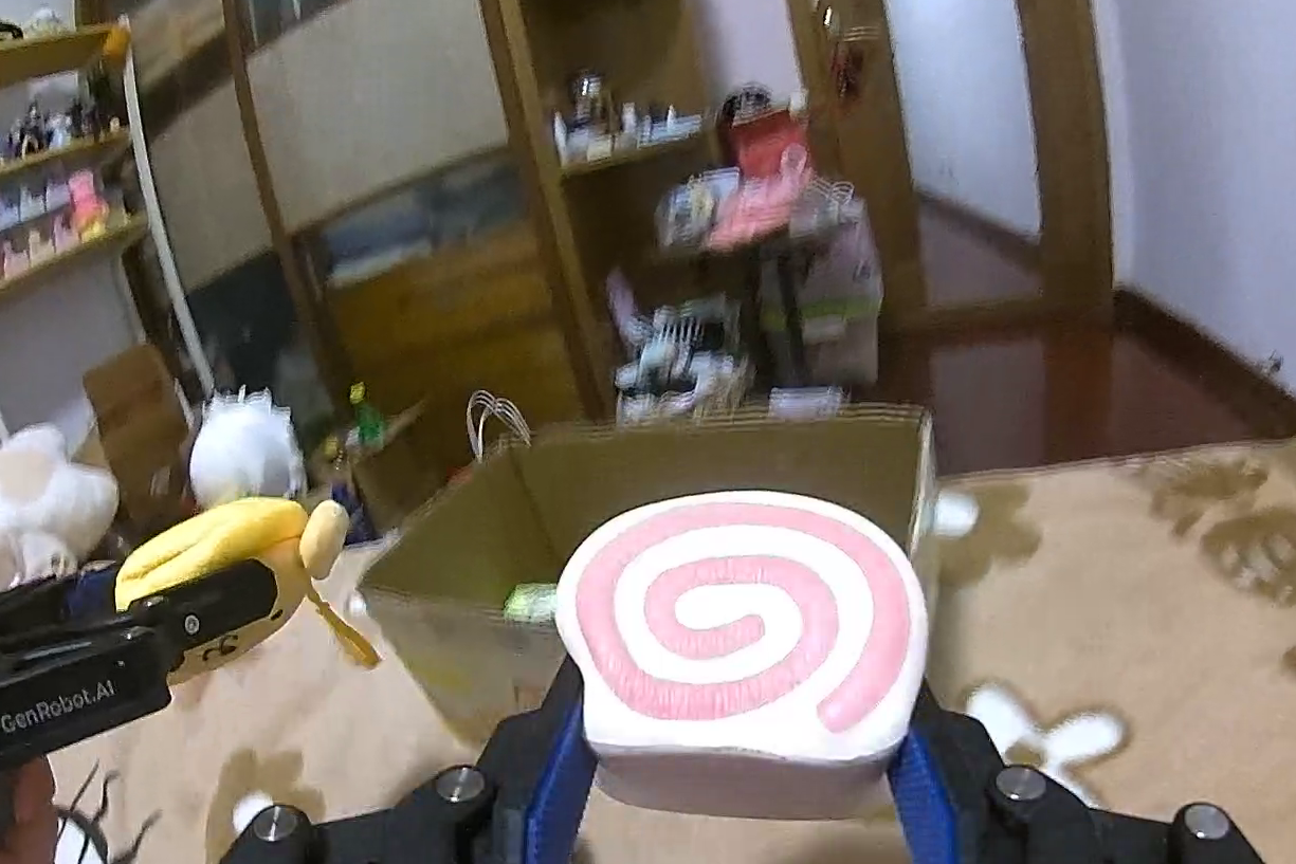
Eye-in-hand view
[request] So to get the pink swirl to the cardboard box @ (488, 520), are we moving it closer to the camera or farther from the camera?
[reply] farther
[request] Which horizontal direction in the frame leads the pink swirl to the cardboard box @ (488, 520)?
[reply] left
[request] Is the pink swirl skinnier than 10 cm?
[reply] yep
